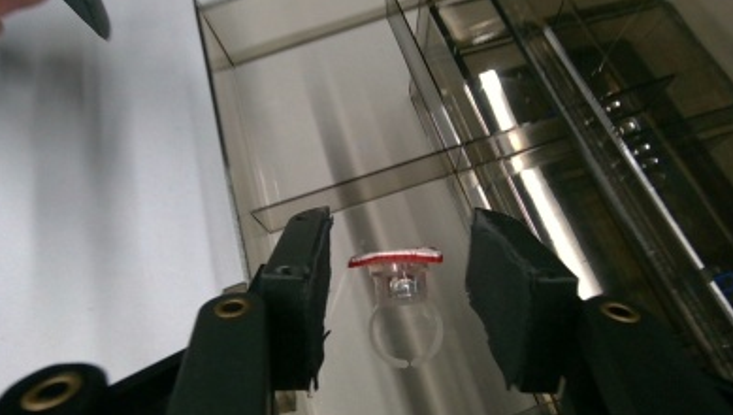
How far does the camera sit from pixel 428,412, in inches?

7 in

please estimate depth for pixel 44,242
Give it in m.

0.20 m

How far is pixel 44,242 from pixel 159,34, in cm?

14 cm

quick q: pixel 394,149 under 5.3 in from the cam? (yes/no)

no

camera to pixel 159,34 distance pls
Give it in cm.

26 cm

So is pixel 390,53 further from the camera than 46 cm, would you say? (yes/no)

no

